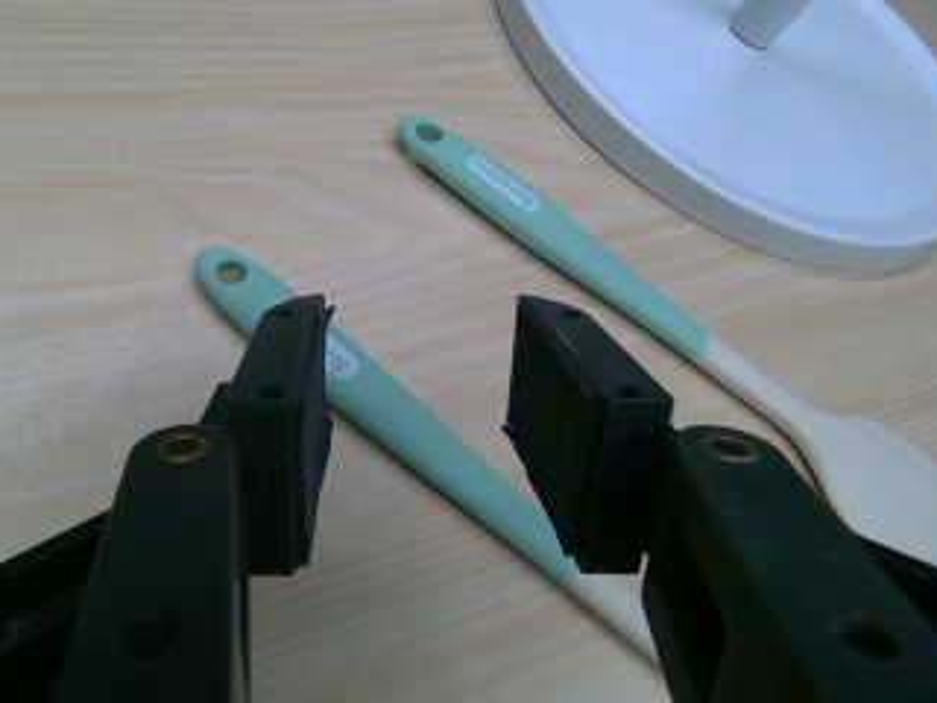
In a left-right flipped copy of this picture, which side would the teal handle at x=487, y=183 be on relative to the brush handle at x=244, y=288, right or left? Left
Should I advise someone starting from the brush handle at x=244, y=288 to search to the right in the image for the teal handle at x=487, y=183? Yes
